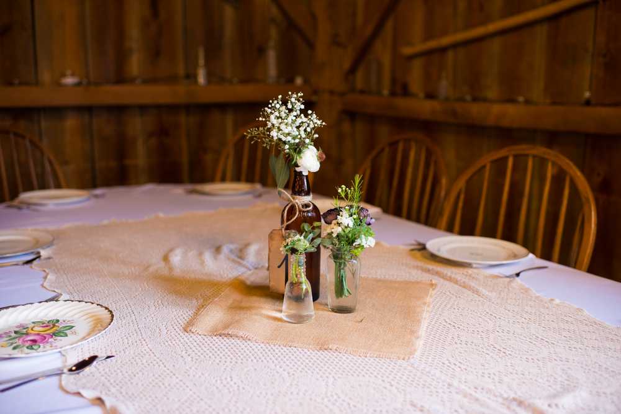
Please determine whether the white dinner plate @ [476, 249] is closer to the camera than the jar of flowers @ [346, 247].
Nope

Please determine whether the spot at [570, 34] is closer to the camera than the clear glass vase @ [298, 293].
Nope

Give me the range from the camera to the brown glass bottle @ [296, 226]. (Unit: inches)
67.4 inches.

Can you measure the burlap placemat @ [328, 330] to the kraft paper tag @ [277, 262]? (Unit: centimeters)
I get 22.4 centimeters.

